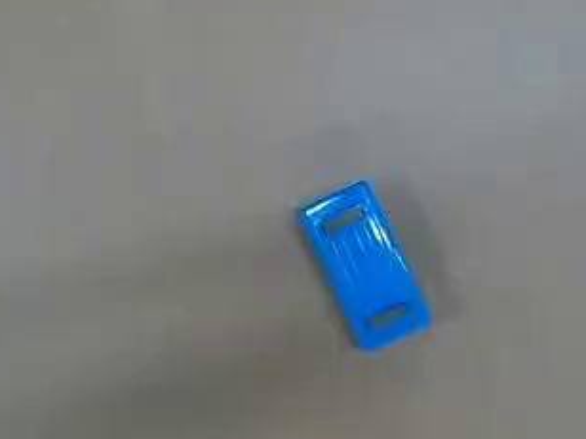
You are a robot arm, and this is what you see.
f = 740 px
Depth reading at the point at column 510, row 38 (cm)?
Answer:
49.5
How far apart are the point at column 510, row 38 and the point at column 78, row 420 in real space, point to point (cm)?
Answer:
41.7
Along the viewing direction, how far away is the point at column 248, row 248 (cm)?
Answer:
53.2
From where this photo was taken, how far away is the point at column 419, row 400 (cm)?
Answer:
52.8
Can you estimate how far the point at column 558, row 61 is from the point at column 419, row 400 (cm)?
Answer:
25.8
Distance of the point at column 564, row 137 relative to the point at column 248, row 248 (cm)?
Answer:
23.5
